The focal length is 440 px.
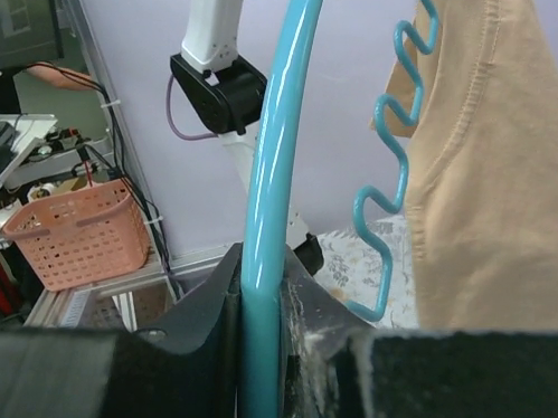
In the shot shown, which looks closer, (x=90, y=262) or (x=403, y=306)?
(x=403, y=306)

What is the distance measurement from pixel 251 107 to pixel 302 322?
1.725ft

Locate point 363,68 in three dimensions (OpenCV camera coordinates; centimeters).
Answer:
(17.5, -29.0, 90.0)

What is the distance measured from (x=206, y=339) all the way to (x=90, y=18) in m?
0.861

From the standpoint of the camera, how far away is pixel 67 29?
0.767 meters

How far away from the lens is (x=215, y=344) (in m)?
0.068

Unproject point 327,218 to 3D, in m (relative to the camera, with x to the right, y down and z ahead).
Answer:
(0.111, 0.022, 1.033)

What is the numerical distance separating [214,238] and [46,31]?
0.545 m

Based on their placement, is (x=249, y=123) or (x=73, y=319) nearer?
(x=249, y=123)

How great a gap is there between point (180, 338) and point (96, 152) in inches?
34.16

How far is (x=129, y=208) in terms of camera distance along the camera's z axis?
0.918 m

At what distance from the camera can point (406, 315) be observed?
2.311 ft

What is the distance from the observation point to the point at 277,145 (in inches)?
4.37

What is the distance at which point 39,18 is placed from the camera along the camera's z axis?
645 mm

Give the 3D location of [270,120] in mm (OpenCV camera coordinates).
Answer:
(-2, -23, 113)

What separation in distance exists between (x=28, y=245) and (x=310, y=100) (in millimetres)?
667

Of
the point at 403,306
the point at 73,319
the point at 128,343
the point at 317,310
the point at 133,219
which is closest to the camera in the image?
the point at 128,343

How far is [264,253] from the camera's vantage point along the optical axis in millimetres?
105

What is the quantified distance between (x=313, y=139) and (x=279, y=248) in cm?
85.8

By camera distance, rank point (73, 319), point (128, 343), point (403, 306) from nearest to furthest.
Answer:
point (128, 343)
point (403, 306)
point (73, 319)

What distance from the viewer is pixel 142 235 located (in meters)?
0.977

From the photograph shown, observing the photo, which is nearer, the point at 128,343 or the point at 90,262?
the point at 128,343

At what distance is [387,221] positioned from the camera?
972 mm
